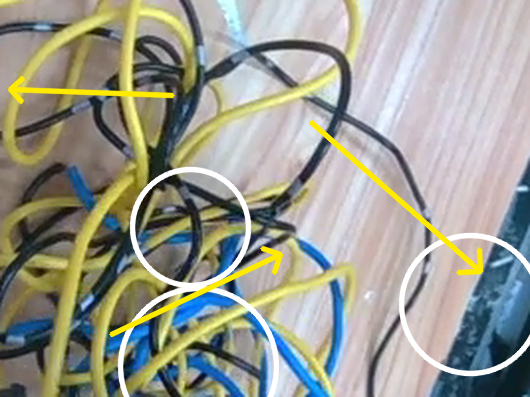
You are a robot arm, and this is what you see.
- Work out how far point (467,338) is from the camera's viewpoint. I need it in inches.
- 10.2 in
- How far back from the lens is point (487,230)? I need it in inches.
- 9.4 in
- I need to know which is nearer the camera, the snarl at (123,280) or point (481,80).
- the snarl at (123,280)
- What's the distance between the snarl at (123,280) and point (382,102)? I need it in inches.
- 3.4 in
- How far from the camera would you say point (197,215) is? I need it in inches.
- 6.0 in
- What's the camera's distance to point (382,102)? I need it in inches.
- 8.0 in
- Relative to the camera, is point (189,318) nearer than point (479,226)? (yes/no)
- yes
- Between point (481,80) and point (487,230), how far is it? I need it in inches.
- 1.6 in
